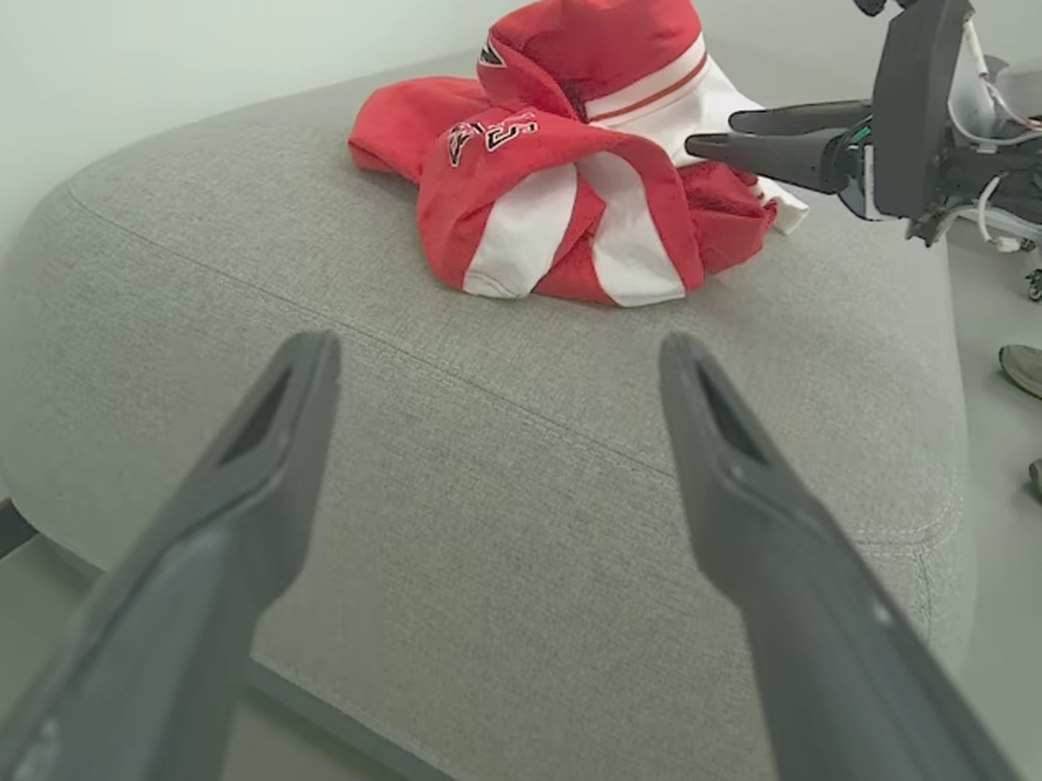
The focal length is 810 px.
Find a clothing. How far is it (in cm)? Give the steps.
Position in the image: (570, 179)
Edges: (424, 255), (727, 80)
Span in pixels = √((727 - 424)² + (255 - 80)²) = 350 px
True span ≈ 18.5 cm
Distance = focal length · true span / span in pixels = 810 · 18.5 / 350 = 42.8 cm
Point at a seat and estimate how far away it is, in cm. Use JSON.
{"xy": [223, 210], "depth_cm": 44.6}
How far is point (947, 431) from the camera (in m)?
0.406
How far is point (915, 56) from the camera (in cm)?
31.5
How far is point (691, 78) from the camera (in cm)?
41.4
